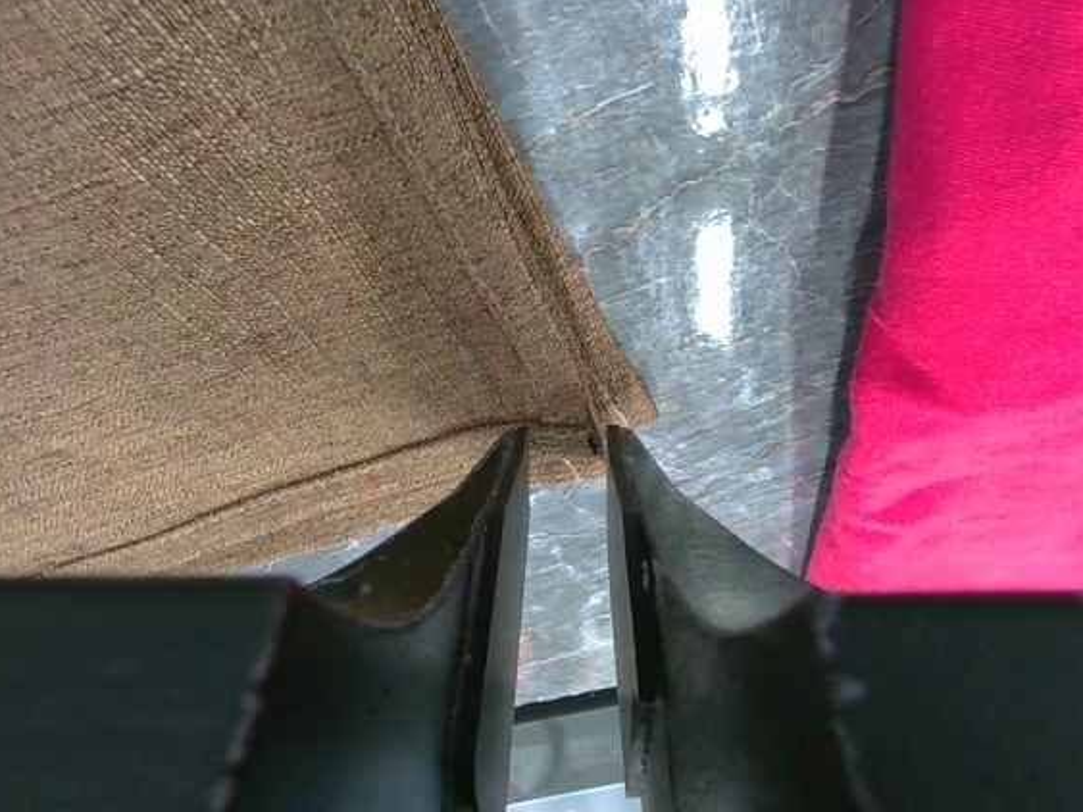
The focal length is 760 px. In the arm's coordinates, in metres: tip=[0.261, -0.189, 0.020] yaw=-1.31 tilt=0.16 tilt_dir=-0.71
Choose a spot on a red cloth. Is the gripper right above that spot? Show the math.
Red cloth: at (1010, 456)
Going straight down, the gripper lands at: (562, 426)
Gap right in the picture ≈ 0.083 m
Gap up in the picture ≈ 0.003 m
Picture right, in the arm's axes = (cos(yaw), sin(yaw)) = (cos(-1.31), sin(-1.31)) = (0.258, -0.966)
Picture up, in the arm's axes = (-sin(yaw), cos(yaw)) = (0.966, 0.258)
Move = gap right × picture right + gap up × picture up = 0.083 × (0.258, -0.966) + 0.003 × (0.966, 0.258) = (0.024, -0.079) m
New position = tip + move = (0.261, -0.189) + (0.024, -0.079) = (0.285, -0.268) m
Distance to move = √(0.024² + (-0.079)²) = 0.083 m
Lined up (within 0.02 m)? 0.083 ≥ 0.02, so no
